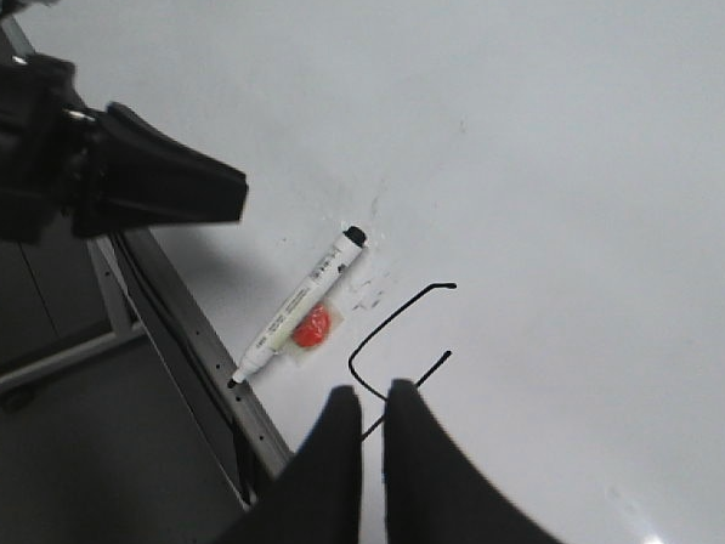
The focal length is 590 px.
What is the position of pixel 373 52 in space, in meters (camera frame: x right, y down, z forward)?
(0.008, -0.150, 0.407)

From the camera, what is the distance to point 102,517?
3.941ft

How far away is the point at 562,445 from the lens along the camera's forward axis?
0.955ft

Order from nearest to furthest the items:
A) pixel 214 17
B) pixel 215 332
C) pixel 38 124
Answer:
pixel 38 124 → pixel 215 332 → pixel 214 17

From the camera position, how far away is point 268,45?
1.506 ft

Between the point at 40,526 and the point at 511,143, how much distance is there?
4.312 ft

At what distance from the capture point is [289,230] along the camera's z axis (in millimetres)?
409

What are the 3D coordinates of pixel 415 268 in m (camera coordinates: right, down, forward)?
(0.032, -0.002, 0.353)

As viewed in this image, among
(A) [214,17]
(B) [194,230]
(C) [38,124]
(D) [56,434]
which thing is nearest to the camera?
(C) [38,124]

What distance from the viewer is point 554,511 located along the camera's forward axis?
0.286m

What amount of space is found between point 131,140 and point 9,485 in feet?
4.438

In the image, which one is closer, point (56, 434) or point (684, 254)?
point (684, 254)

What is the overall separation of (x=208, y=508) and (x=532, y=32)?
1.045 metres

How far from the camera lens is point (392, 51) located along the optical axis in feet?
1.310

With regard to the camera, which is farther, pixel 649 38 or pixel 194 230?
pixel 194 230

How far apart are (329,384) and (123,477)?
1.024 metres

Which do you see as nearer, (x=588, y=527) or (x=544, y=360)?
(x=588, y=527)

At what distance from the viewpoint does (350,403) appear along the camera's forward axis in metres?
0.101

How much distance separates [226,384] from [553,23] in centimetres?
30.3

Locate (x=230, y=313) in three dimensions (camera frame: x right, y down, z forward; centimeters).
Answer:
(-9.2, 2.9, 41.9)

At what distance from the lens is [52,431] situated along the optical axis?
1.315m

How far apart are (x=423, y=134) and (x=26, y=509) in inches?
51.29

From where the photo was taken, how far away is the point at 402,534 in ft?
0.294
